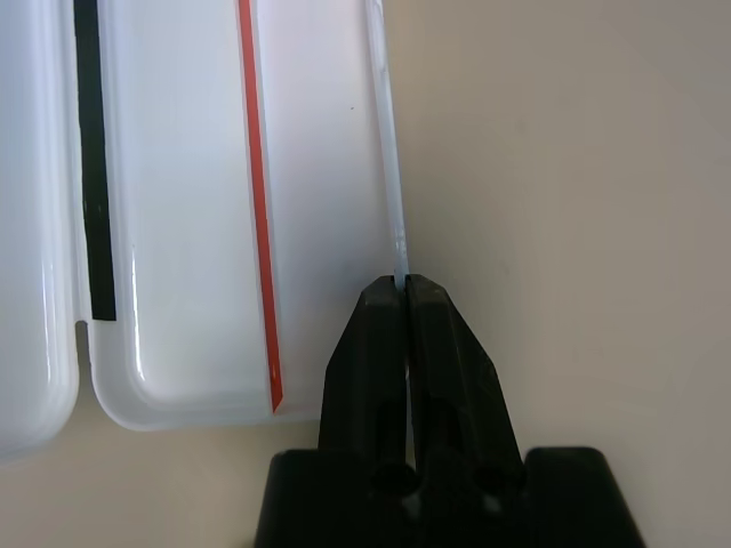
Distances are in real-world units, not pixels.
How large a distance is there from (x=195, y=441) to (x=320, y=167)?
0.09 m

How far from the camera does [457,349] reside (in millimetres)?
84

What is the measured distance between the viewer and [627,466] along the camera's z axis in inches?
4.46

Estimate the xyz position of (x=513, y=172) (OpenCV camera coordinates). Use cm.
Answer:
(4.1, -2.9, 12.5)

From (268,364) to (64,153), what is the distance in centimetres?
8.9

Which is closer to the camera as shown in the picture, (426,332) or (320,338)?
(426,332)

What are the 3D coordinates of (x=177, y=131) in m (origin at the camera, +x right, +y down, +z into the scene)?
(-0.056, -0.043, 0.132)

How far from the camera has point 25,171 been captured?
0.13 m

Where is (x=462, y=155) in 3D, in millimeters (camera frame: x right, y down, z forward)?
(27, -35, 128)

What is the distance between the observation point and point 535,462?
0.204 ft

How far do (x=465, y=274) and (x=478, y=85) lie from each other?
0.182ft

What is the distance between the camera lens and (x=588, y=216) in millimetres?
119

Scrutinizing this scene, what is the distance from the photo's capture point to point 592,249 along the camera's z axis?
118 mm

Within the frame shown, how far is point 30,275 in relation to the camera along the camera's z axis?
5.03 inches

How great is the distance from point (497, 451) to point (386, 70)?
0.11m

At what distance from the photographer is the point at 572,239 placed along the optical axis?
119mm

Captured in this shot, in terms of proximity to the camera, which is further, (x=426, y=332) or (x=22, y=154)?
(x=22, y=154)

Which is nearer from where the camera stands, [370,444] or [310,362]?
[370,444]

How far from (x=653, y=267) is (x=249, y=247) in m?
0.11

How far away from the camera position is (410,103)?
13.2 centimetres

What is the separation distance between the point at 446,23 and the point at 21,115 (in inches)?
5.05
